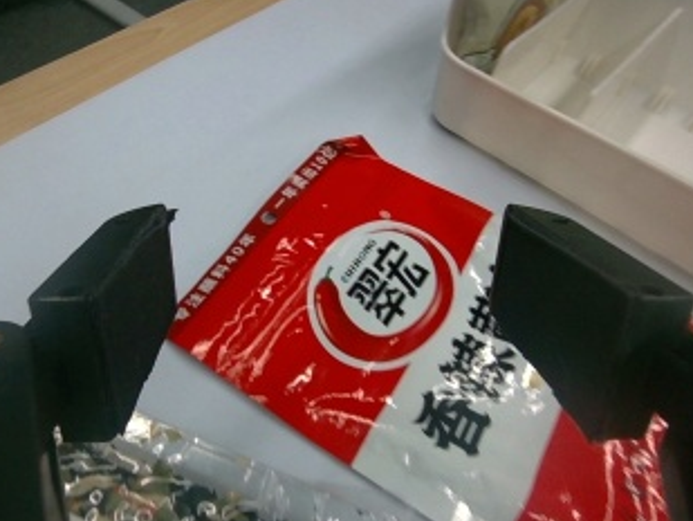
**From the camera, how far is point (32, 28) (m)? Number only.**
1.399

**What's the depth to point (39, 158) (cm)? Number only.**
24.9

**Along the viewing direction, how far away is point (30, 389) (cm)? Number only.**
5.8

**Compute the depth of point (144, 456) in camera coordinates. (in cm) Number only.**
16.6

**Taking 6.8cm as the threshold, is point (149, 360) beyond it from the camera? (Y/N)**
Y

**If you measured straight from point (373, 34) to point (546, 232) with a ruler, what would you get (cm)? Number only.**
31.4

